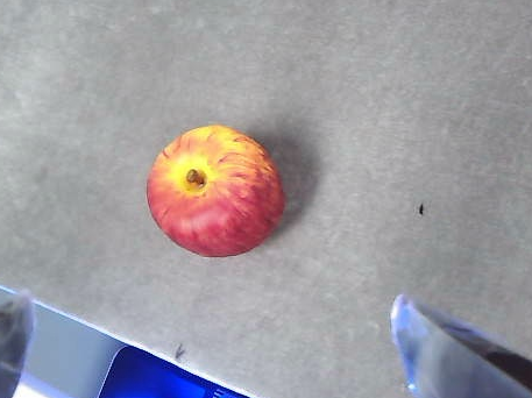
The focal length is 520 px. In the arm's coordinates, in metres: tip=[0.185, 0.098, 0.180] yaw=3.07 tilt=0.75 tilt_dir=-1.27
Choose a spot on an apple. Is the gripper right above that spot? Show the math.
Apple: pixel (214, 192)
Where the gripper would land: (314, 348)
Gap right in the image ≈ -0.036 m
Gap up in the image ≈ 0.072 m
Image right, in the arm's axes = (cos(yaw), sin(yaw)) = (cos(3.07), sin(3.07)) = (-0.997, 0.072)
Image up, in the arm's axes = (-sin(yaw), cos(yaw)) = (-0.072, -0.997)
Move = gap right × image right + gap up × image up = -0.036 × (-0.997, 0.072) + 0.072 × (-0.072, -0.997) = (0.031, -0.074) m
Goal = tip + move = (0.185, 0.098) + (0.031, -0.074) = (0.216, 0.024) m
Length of the move = √(0.031² + (-0.074)²) = 0.080 m
Lined up (within 0.02 m)? 0.080 ≥ 0.02, so no
